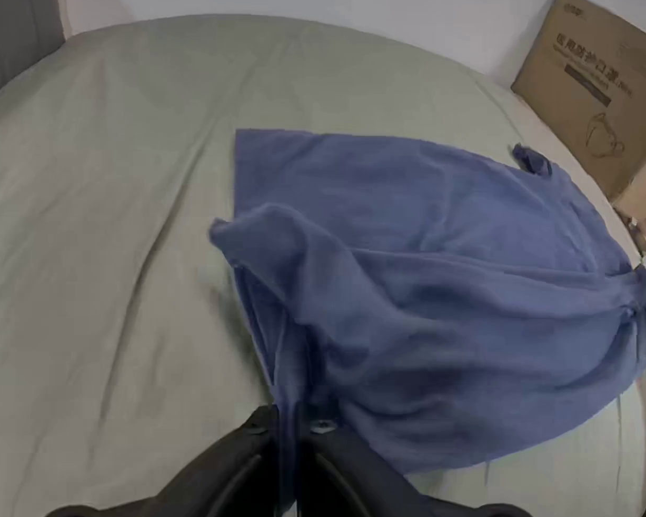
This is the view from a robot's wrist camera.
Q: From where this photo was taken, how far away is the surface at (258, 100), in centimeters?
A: 32
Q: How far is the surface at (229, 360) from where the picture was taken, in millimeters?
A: 153
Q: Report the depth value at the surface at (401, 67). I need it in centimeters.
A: 55
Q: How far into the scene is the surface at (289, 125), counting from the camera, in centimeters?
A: 30
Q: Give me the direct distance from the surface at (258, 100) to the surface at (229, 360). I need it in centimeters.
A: 30
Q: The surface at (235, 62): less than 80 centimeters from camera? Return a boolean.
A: true
